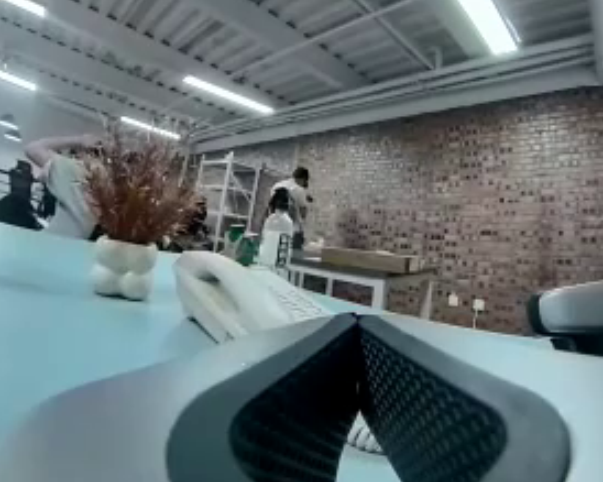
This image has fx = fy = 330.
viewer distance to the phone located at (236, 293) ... 1.4 ft.
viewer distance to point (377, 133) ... 13.4 ft.
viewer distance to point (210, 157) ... 20.1 ft.
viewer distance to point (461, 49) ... 9.0 ft.
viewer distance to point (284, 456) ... 0.3 ft.
